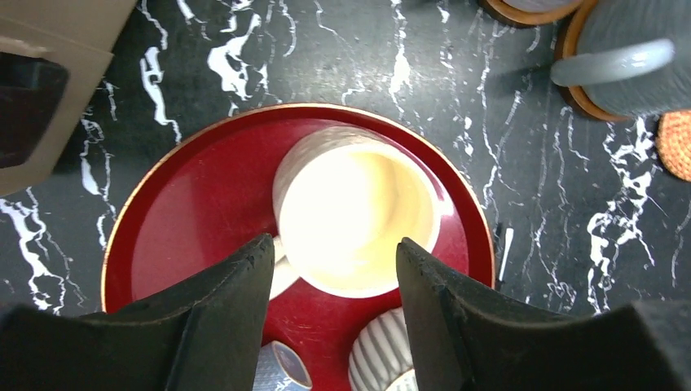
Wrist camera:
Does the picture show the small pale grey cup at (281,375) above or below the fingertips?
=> Below
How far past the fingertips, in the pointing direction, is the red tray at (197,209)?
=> 83 mm
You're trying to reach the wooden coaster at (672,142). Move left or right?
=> Right
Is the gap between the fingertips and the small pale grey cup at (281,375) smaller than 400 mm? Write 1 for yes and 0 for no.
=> 1
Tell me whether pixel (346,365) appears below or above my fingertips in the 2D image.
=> Below
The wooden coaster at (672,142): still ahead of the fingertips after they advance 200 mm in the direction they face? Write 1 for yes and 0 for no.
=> 0
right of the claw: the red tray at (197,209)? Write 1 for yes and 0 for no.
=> 0
